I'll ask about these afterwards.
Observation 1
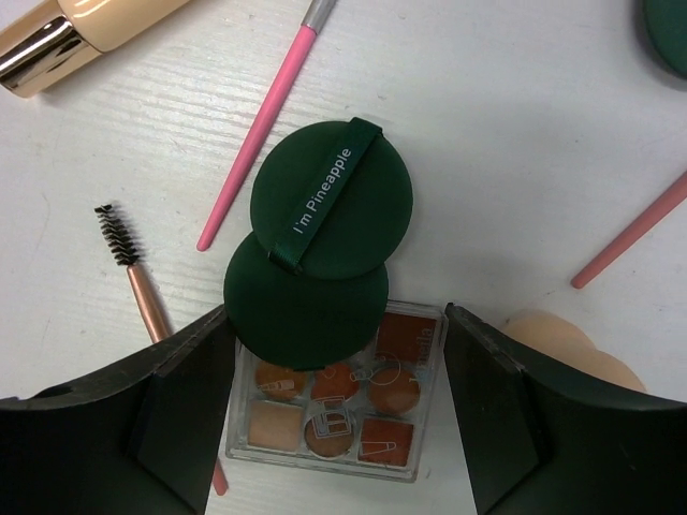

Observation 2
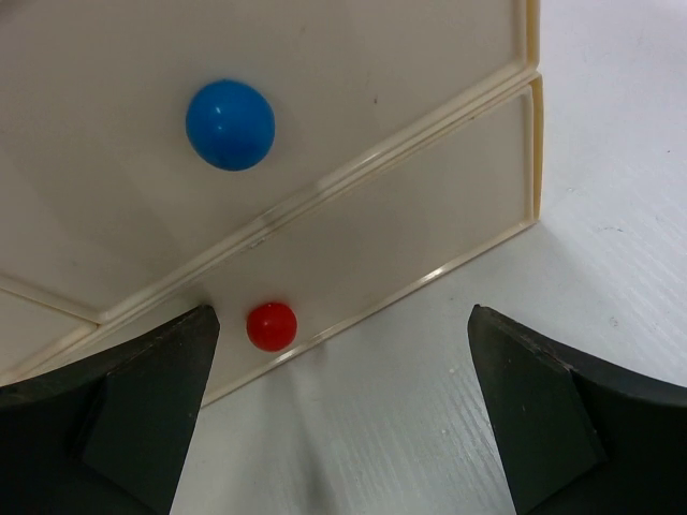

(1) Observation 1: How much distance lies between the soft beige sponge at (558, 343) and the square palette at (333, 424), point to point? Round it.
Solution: Taking depth into account, the soft beige sponge at (558, 343) and the square palette at (333, 424) are 0.08 metres apart.
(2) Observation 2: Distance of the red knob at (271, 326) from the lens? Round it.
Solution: The distance from the camera to the red knob at (271, 326) is 0.15 metres.
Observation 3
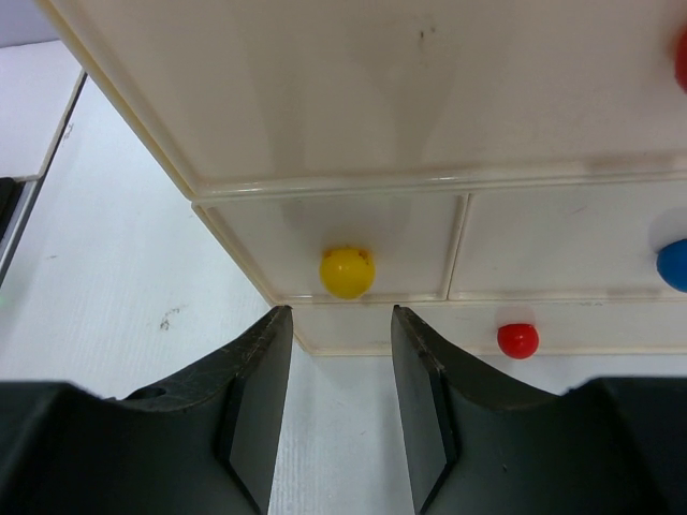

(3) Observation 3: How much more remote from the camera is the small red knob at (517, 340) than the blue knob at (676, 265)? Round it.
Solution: Relative to the blue knob at (676, 265), the small red knob at (517, 340) is further back by 0.07 metres.
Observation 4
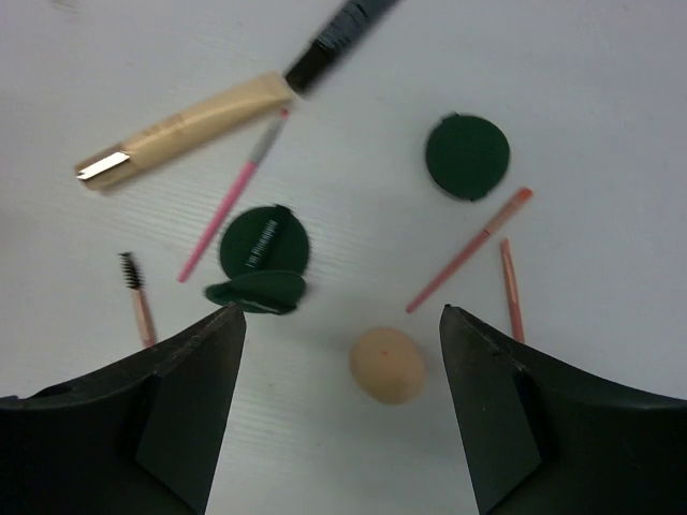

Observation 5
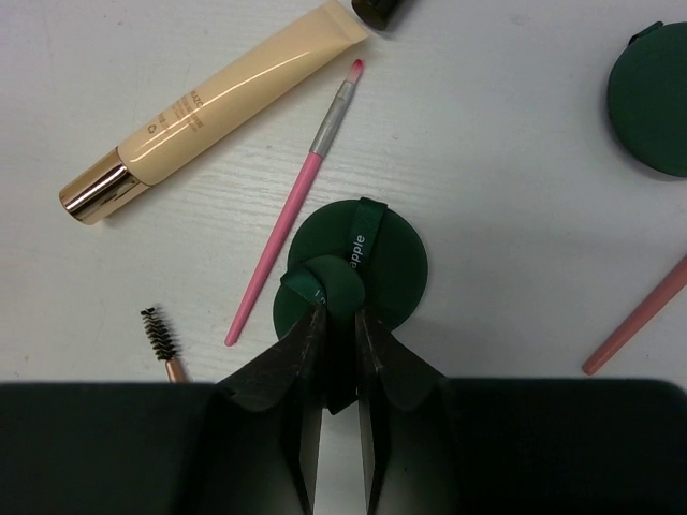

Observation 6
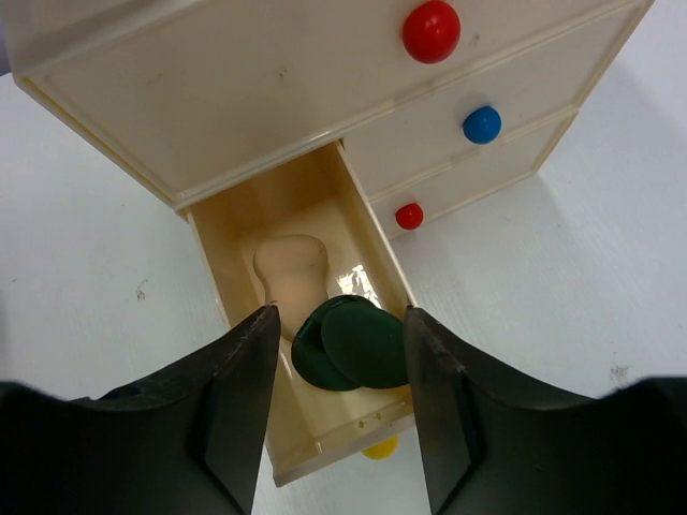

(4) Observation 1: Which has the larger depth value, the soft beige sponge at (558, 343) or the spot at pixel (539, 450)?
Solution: Of the soft beige sponge at (558, 343) and the spot at pixel (539, 450), the camera is farther from the soft beige sponge at (558, 343).
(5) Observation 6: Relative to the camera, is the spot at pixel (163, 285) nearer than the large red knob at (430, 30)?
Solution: no
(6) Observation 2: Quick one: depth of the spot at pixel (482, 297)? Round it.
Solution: The depth at the spot at pixel (482, 297) is 0.17 metres.
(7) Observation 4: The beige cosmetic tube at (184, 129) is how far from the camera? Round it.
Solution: The depth at the beige cosmetic tube at (184, 129) is 0.24 metres.
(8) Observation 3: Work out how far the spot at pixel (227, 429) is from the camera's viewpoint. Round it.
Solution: The spot at pixel (227, 429) is at a depth of 0.08 metres.
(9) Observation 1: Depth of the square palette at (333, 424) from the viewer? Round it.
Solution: The square palette at (333, 424) is at a depth of 0.15 metres.
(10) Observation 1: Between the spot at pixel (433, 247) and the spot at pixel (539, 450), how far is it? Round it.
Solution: As the crow flies, the spot at pixel (539, 450) to the spot at pixel (433, 247) is 0.08 metres.
